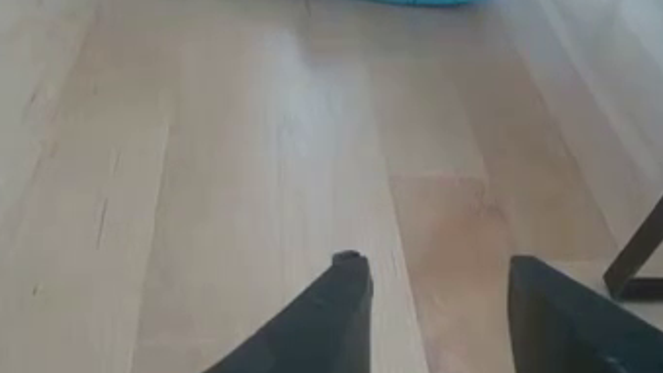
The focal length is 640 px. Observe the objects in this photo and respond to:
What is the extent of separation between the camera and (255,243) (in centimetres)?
24.1

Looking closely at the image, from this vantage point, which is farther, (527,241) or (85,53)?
(85,53)

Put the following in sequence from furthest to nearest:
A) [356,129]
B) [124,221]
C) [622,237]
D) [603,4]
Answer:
[603,4], [356,129], [622,237], [124,221]

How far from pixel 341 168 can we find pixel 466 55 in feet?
0.428

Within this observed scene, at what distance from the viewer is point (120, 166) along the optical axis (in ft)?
0.860

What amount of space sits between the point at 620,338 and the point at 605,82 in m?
0.326

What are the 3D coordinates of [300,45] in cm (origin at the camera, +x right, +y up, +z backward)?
(-1.6, 7.6, -34.6)

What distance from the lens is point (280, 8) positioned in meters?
0.372

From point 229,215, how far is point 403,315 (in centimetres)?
7.8

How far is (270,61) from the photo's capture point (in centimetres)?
33.2

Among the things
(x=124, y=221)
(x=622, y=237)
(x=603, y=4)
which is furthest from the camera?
(x=603, y=4)

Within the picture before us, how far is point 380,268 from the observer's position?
0.786 feet

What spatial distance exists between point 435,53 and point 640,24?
0.565 feet

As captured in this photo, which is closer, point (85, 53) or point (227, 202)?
point (227, 202)

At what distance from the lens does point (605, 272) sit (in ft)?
0.826

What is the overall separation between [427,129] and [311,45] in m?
0.086

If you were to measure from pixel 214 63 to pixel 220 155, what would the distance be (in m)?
0.070

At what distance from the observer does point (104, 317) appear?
0.691 ft

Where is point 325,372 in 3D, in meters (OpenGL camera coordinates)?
(-0.001, -0.021, -0.070)

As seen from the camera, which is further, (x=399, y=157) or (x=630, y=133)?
(x=630, y=133)

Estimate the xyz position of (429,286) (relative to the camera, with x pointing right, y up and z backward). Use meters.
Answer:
(0.037, -0.038, -0.236)

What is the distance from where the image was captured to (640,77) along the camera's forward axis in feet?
1.217

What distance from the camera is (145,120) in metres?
0.285
